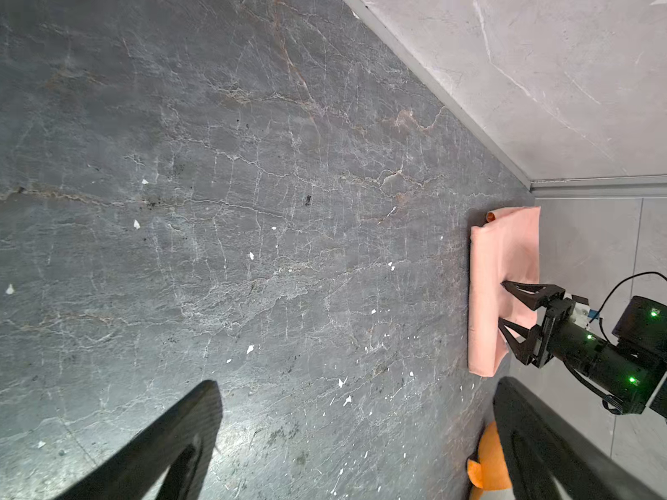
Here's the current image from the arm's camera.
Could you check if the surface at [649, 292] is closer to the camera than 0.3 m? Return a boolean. false
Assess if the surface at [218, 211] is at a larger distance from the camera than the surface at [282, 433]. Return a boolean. false
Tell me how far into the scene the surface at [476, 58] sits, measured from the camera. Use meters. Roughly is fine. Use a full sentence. In this image, the depth of the surface at [476, 58] is roughly 0.32 m.
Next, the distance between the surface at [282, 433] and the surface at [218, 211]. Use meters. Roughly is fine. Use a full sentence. In the real scene, the surface at [282, 433] and the surface at [218, 211] are separated by 0.19 m, point to point.
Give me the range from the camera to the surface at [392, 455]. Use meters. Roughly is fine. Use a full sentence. By my estimate, the surface at [392, 455] is 0.36 m from the camera.
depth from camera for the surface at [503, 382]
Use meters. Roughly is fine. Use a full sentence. In camera coordinates, the surface at [503, 382] has a depth of 0.09 m.
